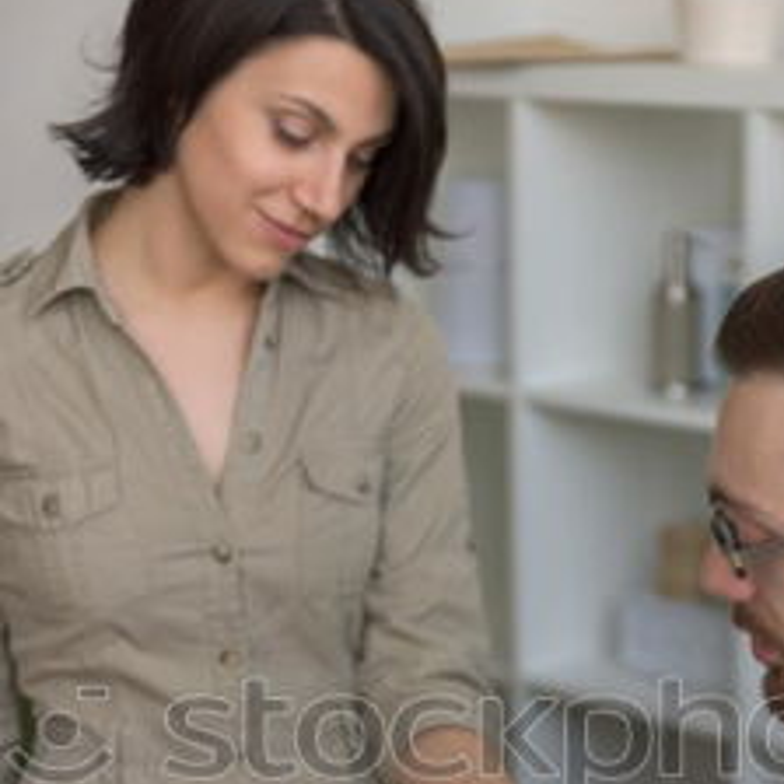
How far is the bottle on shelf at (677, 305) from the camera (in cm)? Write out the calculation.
Edges: (676, 230), (675, 400)
True span ≈ 22.1 cm
Span in the image = √((676 - 675)² + (400 - 230)²) = 170 px
Focal length ≈ 2600 px
Depth = focal length · true span / span in the image = 2600 · 22.1 / 170 = 338.0 cm
